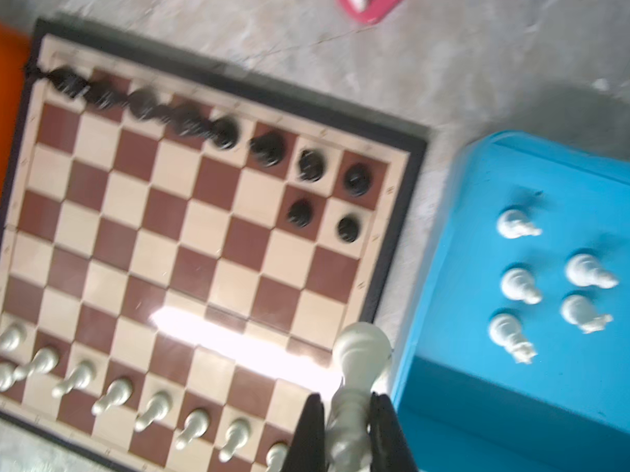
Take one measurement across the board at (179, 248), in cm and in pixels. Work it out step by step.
True span ≈ 28.3 cm
Edge pixels: (108, 465), (235, 80)
Span in pixels = sqrt((235 - 108)^2 + (465 - 80)^2) = 405 px
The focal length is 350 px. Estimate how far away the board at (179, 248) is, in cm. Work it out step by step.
Depth = focal length * true span / span in pixels = 350 * 28.3 / 405 = 24.5 cm
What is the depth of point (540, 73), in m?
0.228
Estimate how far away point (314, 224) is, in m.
0.233
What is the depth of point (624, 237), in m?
0.226
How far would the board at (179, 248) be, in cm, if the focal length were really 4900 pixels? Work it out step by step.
Depth = focal length * true span / span in pixels = 4900 * 28.3 / 405 = 342.4 cm
